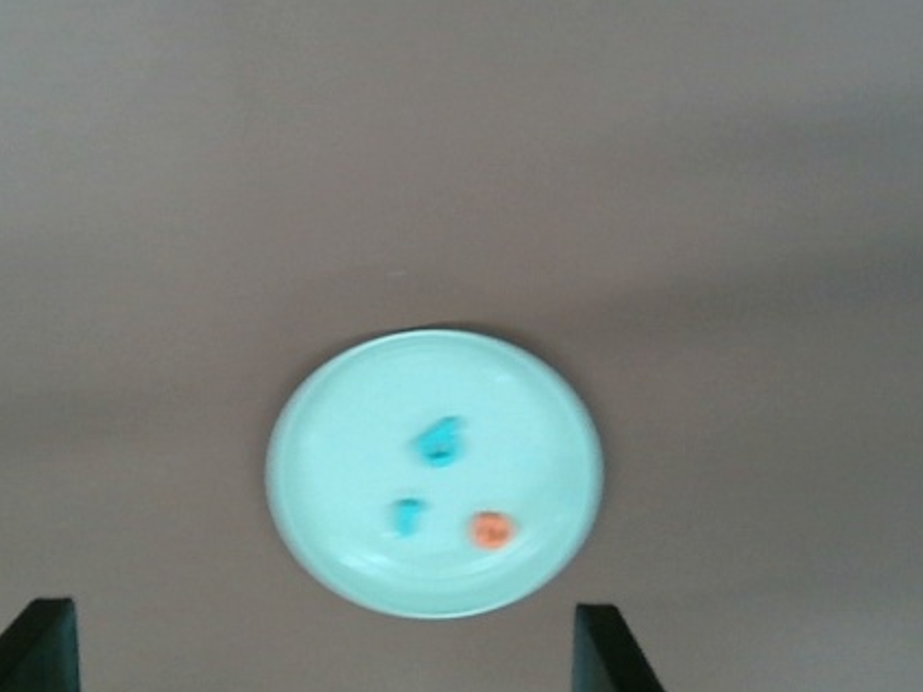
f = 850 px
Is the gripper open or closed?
It is open
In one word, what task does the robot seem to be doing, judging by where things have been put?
Sorting
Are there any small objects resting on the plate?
Yes, there are small objects on the plate.
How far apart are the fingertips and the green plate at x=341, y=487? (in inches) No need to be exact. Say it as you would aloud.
Fifteen inches
